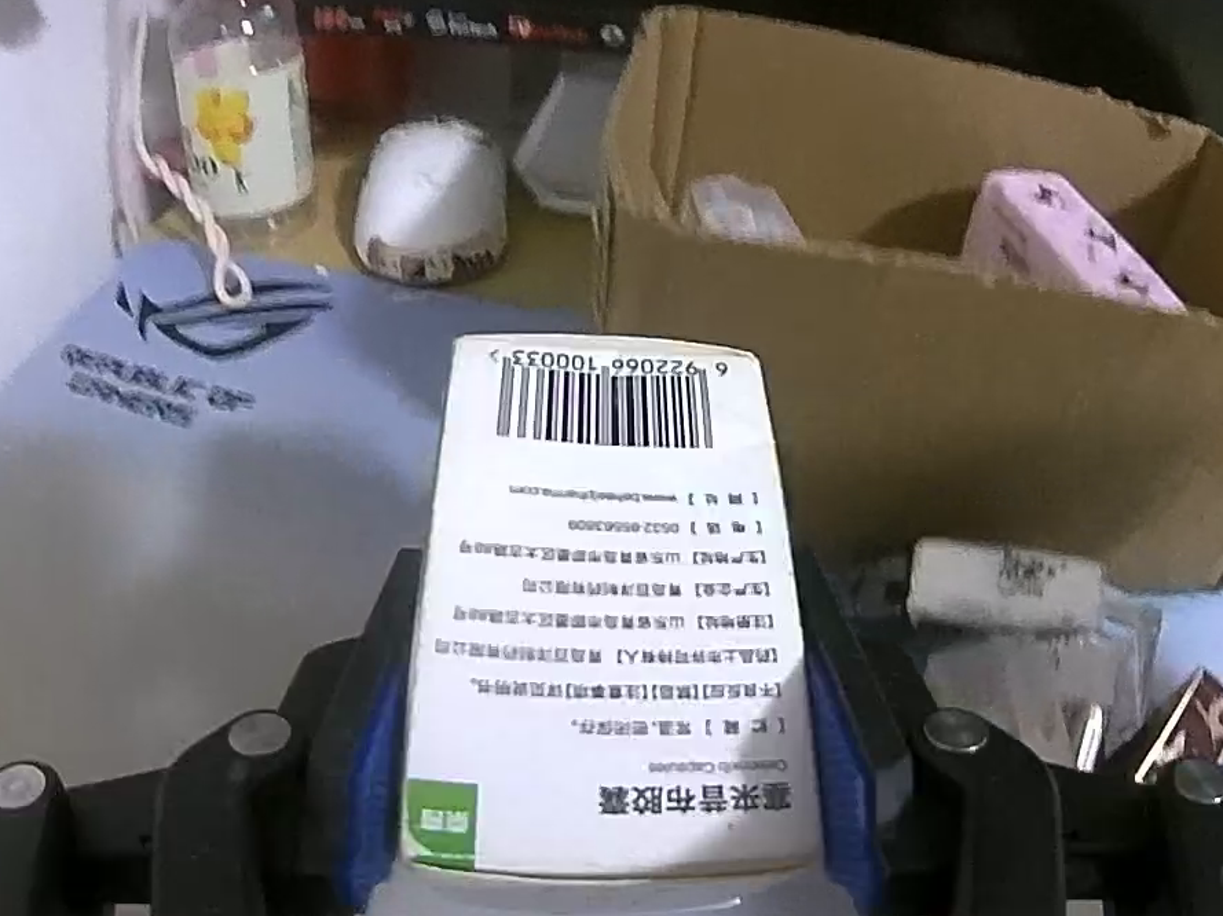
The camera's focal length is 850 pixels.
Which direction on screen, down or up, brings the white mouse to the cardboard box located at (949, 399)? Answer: down
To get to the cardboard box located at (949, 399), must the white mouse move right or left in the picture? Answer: right
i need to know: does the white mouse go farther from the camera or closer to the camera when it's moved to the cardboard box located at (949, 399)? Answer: closer
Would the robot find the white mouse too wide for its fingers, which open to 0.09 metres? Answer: no
